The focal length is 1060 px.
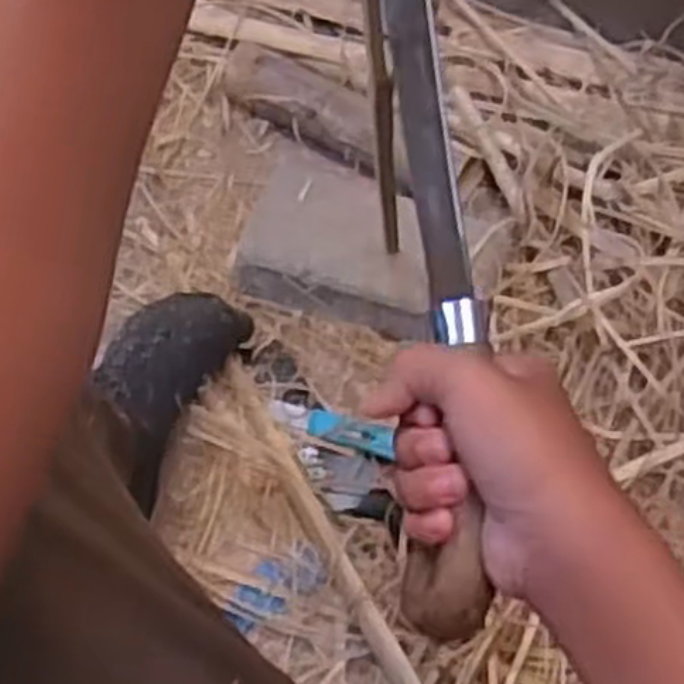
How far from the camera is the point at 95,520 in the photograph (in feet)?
1.293

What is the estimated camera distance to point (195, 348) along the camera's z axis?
805mm

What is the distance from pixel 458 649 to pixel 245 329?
305 mm

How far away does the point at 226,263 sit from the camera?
2.911 feet

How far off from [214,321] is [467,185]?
10.23 inches

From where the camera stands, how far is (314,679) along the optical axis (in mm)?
747

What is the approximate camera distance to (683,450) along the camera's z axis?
753 mm

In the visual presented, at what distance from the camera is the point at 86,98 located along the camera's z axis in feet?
0.772

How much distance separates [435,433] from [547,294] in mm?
462

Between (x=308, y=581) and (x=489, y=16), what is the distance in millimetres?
555

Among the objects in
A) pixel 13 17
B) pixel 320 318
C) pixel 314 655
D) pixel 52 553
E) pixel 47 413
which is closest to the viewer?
pixel 13 17

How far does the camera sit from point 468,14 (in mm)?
973

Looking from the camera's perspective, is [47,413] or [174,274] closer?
[47,413]

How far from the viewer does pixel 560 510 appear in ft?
1.256

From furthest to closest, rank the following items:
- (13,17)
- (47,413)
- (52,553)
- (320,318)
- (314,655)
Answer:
(320,318), (314,655), (52,553), (47,413), (13,17)

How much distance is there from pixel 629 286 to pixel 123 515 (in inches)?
19.52

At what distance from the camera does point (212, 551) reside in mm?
804

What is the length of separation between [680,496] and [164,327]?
1.348 ft

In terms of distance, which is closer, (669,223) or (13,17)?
(13,17)

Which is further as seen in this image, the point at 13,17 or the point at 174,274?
the point at 174,274

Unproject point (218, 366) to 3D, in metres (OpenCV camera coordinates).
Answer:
(-0.098, 0.019, 0.847)

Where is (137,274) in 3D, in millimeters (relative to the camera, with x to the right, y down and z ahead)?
(-170, -56, 890)

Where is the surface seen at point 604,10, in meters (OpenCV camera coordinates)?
(0.234, -0.295, 0.923)
